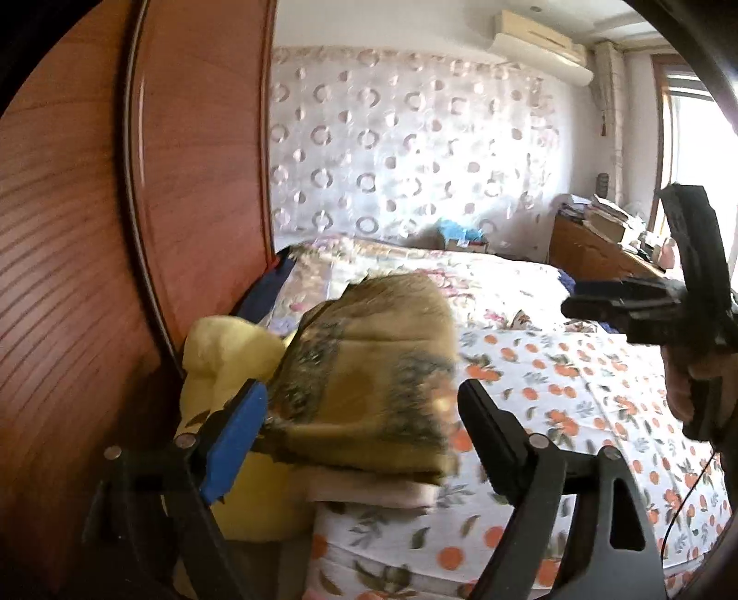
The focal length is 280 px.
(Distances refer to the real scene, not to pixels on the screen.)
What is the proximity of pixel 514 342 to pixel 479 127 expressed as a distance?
1.86 meters

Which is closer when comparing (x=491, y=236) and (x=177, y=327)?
(x=177, y=327)

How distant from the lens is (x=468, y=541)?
141 mm

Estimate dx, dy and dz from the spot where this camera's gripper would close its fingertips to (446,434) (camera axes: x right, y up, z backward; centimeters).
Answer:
(5.6, -4.6, -4.0)

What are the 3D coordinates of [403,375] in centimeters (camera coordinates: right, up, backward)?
(3.2, -4.8, -21.1)

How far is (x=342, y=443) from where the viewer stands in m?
0.17

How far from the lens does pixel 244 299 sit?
90.9cm

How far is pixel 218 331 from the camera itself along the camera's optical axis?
0.39 metres

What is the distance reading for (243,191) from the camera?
82.3cm

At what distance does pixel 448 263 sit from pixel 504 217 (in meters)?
1.00

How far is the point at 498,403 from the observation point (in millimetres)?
255

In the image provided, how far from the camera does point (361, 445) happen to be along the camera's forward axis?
0.554ft

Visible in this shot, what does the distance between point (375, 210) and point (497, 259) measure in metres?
0.93

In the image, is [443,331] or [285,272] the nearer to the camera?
[443,331]

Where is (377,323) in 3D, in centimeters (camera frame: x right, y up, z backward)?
(1.6, -1.1, -27.2)

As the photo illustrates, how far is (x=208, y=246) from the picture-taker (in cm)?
65.9

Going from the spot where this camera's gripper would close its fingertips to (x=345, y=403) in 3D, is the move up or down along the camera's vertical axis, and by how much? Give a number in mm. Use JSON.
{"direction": "down", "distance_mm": 32}

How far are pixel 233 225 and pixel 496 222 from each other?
71.52 inches

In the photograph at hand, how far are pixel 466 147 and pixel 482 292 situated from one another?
1.22m

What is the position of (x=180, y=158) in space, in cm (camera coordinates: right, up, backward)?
(-39.9, 34.0, -47.0)

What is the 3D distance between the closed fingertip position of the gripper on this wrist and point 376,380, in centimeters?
8.4

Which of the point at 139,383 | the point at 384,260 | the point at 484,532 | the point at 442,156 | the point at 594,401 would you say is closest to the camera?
the point at 484,532

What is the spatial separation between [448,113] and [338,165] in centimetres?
83.7

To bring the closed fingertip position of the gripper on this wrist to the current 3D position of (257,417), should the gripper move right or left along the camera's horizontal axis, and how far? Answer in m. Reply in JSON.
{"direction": "left", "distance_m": 0.040}

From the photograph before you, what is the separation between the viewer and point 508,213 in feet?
6.00

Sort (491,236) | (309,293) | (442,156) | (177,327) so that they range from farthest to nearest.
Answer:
1. (491,236)
2. (442,156)
3. (309,293)
4. (177,327)

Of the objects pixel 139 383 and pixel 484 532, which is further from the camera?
pixel 139 383
